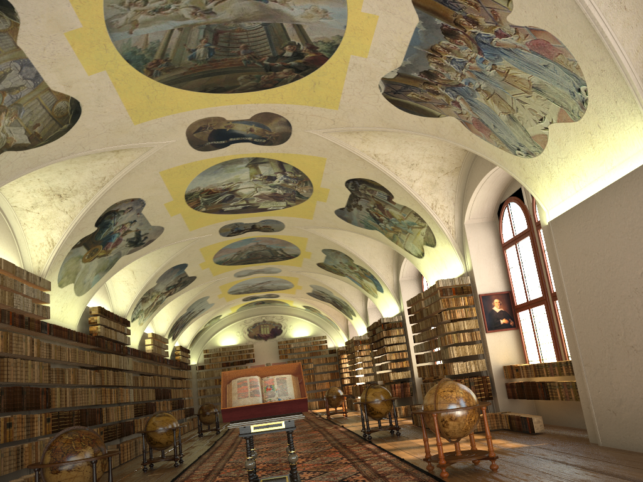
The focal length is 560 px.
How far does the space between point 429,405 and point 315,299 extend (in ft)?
84.1

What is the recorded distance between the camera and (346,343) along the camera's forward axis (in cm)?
3247

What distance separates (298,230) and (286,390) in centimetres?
1302

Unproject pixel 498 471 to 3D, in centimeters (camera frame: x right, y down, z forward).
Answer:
(267, 330, 840)

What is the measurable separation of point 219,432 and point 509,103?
2096cm

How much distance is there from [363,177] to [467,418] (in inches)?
311

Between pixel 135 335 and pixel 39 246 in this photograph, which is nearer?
pixel 39 246

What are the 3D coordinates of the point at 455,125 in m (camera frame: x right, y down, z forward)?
(2.61, -2.46, 10.85)

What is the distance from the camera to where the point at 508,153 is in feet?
34.2

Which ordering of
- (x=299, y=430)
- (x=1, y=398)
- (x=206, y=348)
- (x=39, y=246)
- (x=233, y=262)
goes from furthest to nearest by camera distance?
(x=206, y=348)
(x=233, y=262)
(x=299, y=430)
(x=39, y=246)
(x=1, y=398)

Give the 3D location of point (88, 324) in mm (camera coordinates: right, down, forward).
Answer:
(-7632, 2385, 18264)

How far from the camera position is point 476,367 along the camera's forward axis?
13921 millimetres

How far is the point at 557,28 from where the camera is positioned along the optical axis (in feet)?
24.9

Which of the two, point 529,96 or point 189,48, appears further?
point 189,48

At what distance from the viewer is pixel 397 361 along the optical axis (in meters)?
23.9

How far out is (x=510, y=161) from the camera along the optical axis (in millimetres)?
10567

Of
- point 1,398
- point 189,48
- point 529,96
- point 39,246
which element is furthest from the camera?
point 39,246

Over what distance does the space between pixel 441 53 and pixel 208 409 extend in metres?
20.2

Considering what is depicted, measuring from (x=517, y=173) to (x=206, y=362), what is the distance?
30.6 m

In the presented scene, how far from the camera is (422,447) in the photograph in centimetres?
1210

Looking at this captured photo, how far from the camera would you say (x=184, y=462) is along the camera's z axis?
49.8 feet

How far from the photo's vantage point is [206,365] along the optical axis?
37.5 metres

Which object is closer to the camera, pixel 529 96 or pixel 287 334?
pixel 529 96
